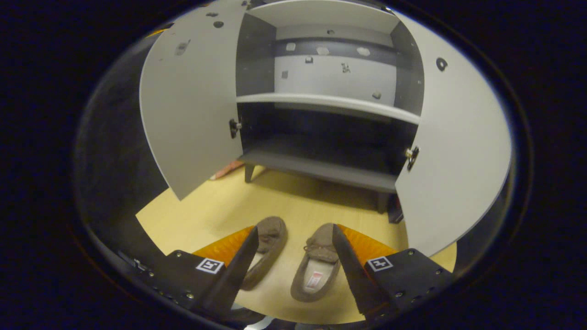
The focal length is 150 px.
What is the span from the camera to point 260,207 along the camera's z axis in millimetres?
394

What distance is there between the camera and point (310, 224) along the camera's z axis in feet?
1.137

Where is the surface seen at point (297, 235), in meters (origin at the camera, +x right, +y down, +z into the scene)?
(0.008, 0.181, 0.318)

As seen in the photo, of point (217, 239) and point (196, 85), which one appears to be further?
point (217, 239)

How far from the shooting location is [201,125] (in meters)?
0.266

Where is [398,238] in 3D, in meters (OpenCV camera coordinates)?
(0.278, 0.210, 0.279)

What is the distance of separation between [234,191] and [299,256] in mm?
299

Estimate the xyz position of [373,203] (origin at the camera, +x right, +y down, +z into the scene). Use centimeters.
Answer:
(24.5, 12.2, 39.9)

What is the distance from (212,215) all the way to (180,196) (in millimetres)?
143

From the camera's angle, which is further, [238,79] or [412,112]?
[238,79]

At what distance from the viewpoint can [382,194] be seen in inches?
13.16

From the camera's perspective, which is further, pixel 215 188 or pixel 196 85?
pixel 215 188

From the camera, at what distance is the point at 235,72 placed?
0.295 metres

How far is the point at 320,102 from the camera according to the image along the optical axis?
0.287 metres

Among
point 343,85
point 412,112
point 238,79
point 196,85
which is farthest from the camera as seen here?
point 343,85

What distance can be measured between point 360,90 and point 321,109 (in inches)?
7.05

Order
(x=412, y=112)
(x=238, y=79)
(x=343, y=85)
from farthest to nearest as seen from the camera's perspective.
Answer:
(x=343, y=85) > (x=238, y=79) > (x=412, y=112)

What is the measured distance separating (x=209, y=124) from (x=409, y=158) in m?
0.450

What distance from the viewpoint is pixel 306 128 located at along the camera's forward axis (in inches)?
23.99

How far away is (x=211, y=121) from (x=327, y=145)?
37.9cm

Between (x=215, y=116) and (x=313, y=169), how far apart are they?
0.285 m

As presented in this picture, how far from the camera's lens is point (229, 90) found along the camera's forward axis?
0.306m

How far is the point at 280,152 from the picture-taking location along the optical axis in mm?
449
